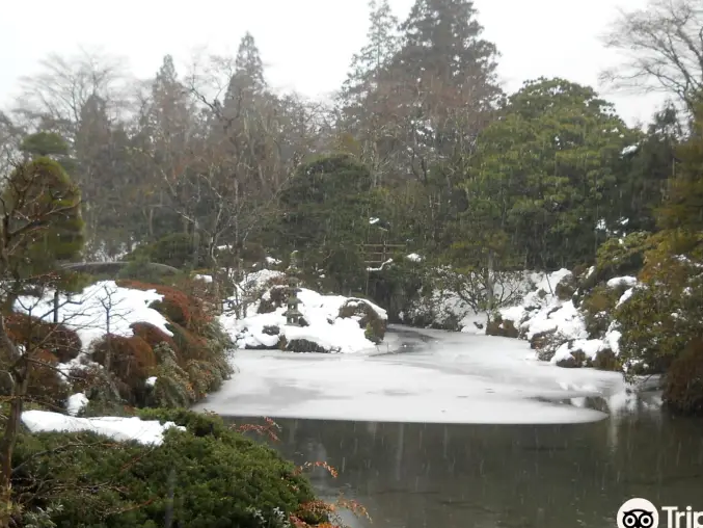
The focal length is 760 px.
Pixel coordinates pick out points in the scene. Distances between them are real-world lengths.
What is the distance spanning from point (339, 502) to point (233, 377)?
32.8 feet

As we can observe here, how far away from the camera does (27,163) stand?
10.0m

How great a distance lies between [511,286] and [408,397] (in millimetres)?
15642

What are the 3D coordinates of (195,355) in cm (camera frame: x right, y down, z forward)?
(-280, 166, 1380)

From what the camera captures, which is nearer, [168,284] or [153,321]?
[153,321]

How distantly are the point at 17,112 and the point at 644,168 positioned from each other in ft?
93.0

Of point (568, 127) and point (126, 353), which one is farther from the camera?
point (568, 127)

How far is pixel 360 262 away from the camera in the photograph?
27.0 meters

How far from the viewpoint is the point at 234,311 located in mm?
22468

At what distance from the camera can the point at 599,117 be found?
92.8 ft

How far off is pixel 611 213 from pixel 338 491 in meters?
21.1

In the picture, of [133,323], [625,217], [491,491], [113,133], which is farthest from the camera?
[113,133]

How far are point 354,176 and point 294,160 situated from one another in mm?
2200

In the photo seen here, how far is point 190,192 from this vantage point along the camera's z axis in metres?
31.3

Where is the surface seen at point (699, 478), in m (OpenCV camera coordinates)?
(3.86, 2.38, 8.27)

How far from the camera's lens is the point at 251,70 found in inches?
1807

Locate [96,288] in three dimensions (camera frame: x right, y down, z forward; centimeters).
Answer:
(-464, 44, 1397)

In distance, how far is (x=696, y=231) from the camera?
11.9 metres

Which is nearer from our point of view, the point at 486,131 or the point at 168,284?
the point at 168,284

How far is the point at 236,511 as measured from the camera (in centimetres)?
425

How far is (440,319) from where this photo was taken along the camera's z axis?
28.2 meters

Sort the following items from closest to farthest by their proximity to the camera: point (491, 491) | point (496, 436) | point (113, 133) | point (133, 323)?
point (491, 491) < point (496, 436) < point (133, 323) < point (113, 133)

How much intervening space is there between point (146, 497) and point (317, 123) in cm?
2858
